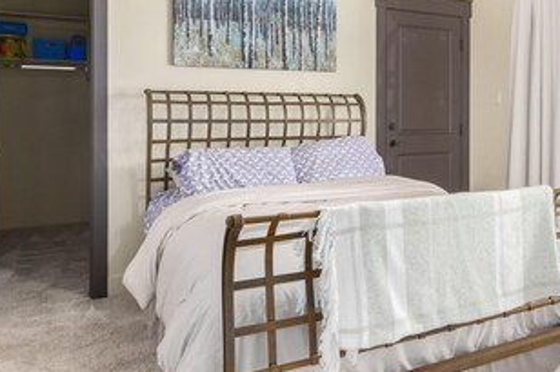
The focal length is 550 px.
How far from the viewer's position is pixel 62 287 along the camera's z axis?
430cm

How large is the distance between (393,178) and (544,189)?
154cm

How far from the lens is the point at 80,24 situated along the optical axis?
6249 mm

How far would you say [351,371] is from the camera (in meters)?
1.93

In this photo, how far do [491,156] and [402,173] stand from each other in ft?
2.85

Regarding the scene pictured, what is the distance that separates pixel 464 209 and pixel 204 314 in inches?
36.9

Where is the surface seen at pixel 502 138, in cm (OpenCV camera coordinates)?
(200, -41, 463)

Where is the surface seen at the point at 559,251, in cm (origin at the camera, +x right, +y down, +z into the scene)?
(118, 29, 219)

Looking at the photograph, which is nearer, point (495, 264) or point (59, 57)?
point (495, 264)

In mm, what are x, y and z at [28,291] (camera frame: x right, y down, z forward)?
(-1624, 669, 4270)

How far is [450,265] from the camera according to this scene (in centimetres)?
194

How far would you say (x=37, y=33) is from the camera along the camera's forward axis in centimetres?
612

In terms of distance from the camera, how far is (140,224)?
411 centimetres

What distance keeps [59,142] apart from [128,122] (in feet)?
8.82

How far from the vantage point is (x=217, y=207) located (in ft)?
8.98

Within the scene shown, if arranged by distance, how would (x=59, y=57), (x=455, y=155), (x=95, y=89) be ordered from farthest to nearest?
(x=59, y=57) → (x=455, y=155) → (x=95, y=89)

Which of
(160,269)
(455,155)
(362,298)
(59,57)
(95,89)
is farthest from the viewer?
(59,57)

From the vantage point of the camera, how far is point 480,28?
4.76 meters

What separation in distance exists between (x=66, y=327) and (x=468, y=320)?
8.04 feet

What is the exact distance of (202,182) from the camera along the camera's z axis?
3392mm

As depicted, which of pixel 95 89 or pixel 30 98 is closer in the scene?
pixel 95 89

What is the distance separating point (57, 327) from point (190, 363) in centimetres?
200

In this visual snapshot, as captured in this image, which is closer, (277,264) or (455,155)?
(277,264)
